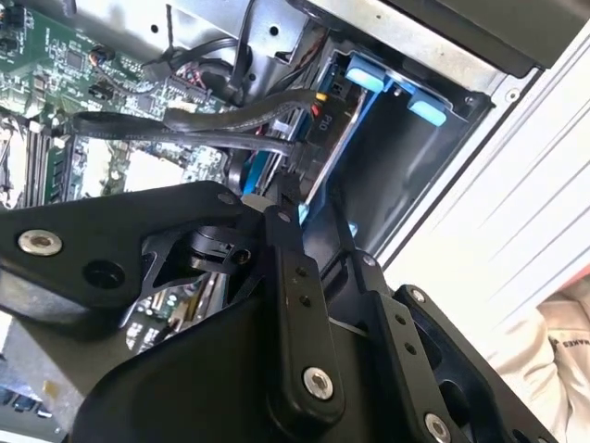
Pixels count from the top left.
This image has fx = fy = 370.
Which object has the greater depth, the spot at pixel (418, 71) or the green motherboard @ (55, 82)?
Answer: green motherboard @ (55, 82)
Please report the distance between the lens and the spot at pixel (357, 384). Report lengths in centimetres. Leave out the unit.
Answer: 7.5
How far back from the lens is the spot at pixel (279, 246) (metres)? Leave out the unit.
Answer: 0.100
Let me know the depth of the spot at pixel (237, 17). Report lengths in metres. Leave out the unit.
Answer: 0.193
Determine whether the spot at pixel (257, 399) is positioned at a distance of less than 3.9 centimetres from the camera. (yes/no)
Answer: No.
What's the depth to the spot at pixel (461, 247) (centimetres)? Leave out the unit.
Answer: 38.9
